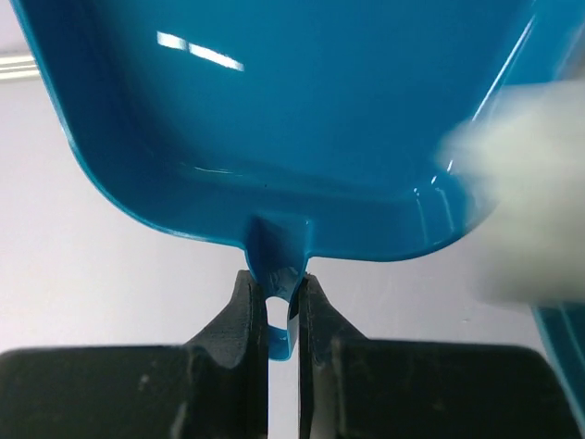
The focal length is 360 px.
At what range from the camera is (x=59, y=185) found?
16.68 inches

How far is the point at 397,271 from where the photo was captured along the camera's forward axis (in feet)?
1.541

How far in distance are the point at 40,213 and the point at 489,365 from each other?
1.601 feet

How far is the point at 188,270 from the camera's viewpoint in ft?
1.409

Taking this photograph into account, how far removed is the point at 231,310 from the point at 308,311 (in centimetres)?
1.9

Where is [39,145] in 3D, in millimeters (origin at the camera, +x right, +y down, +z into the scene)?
(-303, -88, 433)

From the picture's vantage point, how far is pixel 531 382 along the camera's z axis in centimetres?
3.2

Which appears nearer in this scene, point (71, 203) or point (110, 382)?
point (110, 382)

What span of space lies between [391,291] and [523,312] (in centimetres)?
17.0

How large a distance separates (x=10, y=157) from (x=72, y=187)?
0.081 meters

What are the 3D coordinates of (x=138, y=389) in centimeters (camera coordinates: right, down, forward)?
(-1.3, 1.5, 3.1)

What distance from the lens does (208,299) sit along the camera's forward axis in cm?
42.5

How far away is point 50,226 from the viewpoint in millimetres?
410

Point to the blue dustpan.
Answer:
(276, 108)

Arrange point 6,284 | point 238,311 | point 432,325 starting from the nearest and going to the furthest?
point 238,311
point 6,284
point 432,325

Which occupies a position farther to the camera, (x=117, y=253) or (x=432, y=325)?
(x=432, y=325)

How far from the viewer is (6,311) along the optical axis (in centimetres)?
38.1

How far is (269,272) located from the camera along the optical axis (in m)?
0.122
